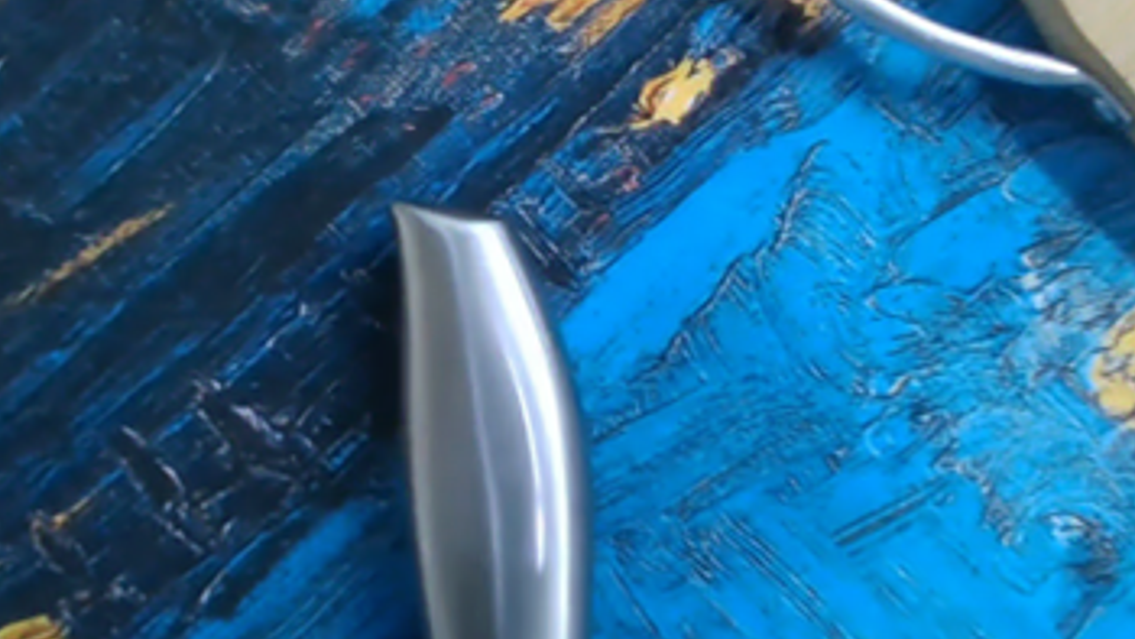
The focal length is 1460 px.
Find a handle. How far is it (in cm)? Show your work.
Position in the image: (494, 452)
Endpoints: (416, 507), (584, 495)
Span in the image = √((584 - 416)² + (507 - 495)²) = 168 px
Actual span ≈ 2.5 cm
Depth = focal length × actual span / span in the image = 1460 × 2.5 / 168 = 21.7 cm
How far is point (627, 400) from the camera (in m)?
0.269
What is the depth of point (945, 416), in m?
0.270
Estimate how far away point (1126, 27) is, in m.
0.254
